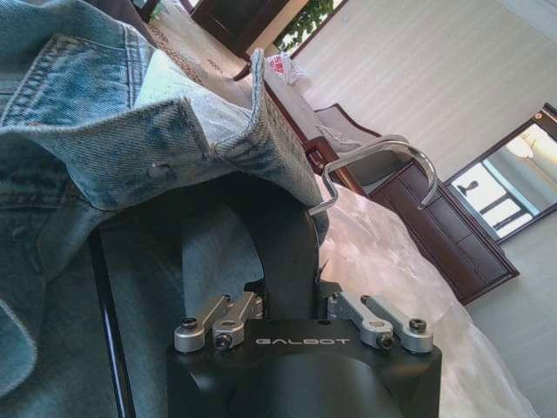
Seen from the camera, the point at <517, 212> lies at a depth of 2.79 metres.
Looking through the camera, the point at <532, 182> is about 2.75 metres away.
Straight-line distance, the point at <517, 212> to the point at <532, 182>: 0.26 metres.
